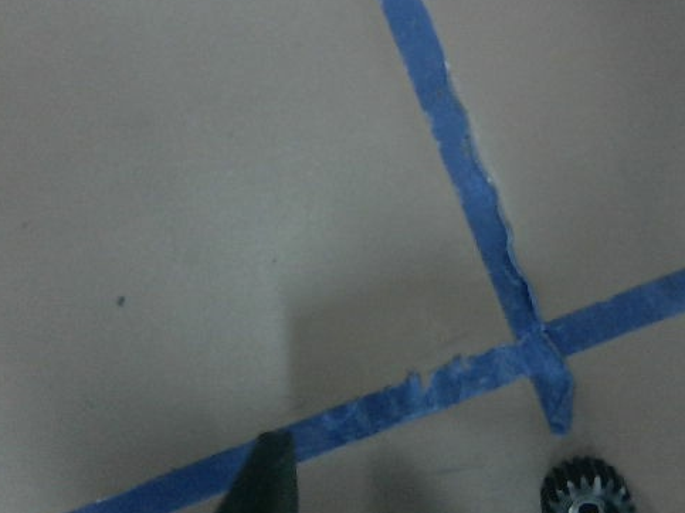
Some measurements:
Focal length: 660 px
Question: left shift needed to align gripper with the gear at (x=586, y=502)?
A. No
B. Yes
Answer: A

